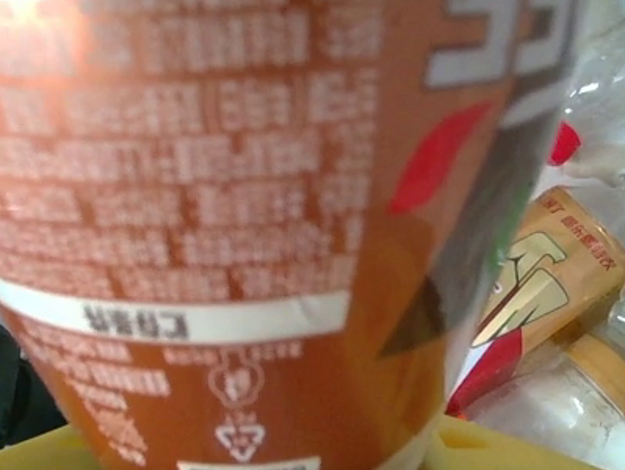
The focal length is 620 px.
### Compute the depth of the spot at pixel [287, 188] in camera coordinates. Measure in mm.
Maybe 44 millimetres.

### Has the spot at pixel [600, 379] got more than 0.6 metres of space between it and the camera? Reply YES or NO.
NO.

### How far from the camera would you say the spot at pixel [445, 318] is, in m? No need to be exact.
0.06 metres, roughly.

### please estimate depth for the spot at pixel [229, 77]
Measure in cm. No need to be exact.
Roughly 4 centimetres from the viewpoint.

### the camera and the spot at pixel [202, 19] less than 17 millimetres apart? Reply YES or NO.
NO.

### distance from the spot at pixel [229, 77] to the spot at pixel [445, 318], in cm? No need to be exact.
That's roughly 3 centimetres.

